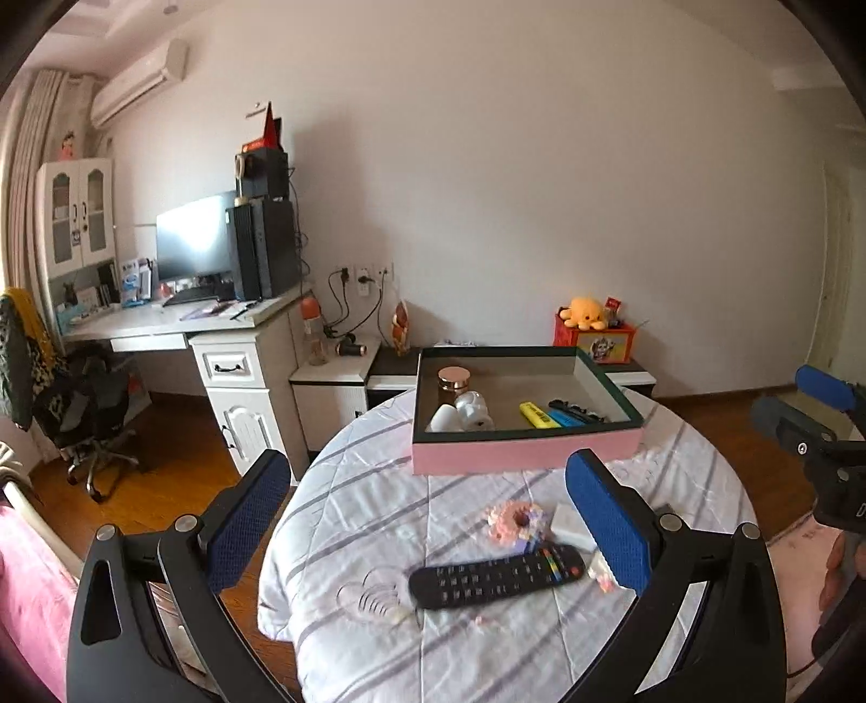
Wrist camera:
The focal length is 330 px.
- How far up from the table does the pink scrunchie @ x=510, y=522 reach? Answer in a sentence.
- It's 0.8 inches tall.
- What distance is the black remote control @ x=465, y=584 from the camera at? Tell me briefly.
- Depth: 8.4 inches.
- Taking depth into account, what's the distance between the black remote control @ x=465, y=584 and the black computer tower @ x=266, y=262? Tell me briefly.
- Estimated: 44.8 inches.
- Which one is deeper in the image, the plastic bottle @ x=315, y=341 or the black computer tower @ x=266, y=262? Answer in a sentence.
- That would be the plastic bottle.
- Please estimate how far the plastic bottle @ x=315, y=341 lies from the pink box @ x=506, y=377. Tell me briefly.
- Just about 34.1 inches.
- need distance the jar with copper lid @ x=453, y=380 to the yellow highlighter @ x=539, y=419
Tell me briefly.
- About 4.9 inches, straight-line.
